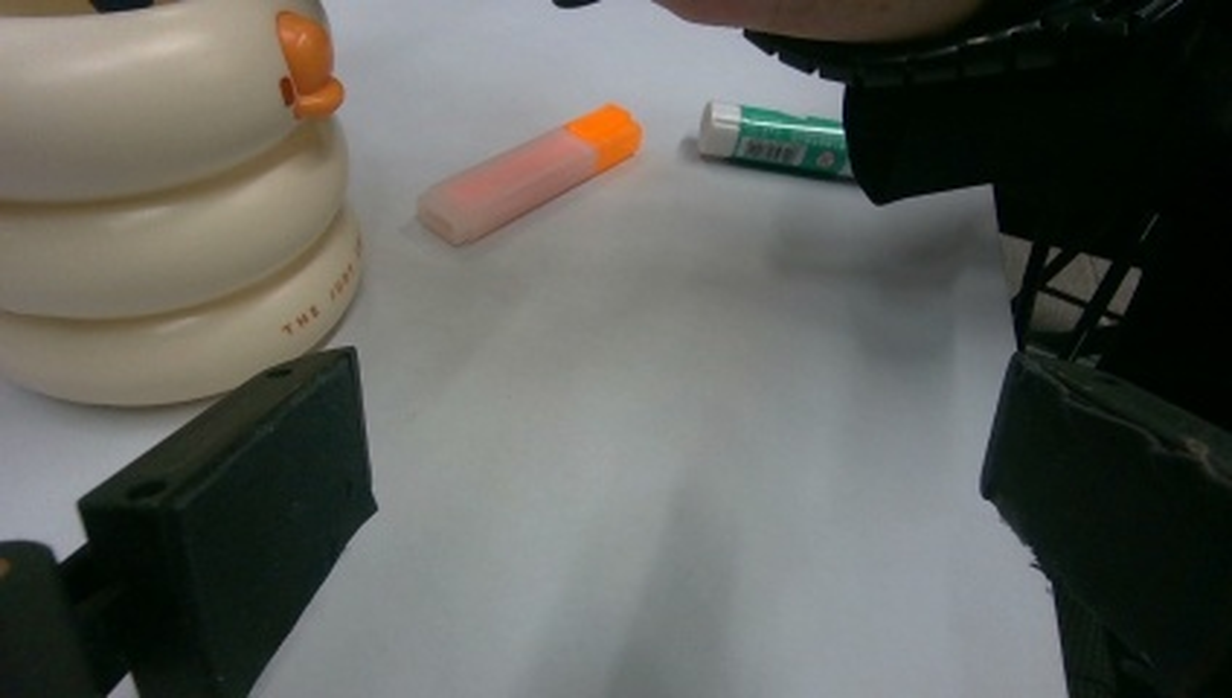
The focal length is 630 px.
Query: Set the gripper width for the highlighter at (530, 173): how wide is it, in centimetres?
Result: I'd estimate 2.6cm.
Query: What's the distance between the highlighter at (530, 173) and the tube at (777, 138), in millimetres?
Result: About 126mm apart.
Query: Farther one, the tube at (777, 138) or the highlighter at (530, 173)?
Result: Looks like the tube.
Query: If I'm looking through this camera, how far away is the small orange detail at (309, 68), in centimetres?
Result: Maybe 13.9cm.
